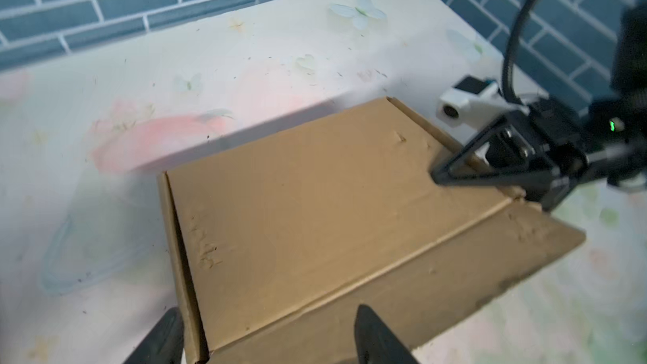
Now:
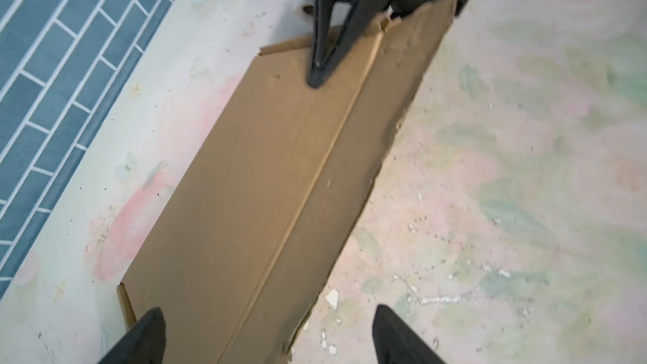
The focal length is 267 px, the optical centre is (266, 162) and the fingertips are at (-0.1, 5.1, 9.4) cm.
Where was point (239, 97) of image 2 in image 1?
[352, 121]
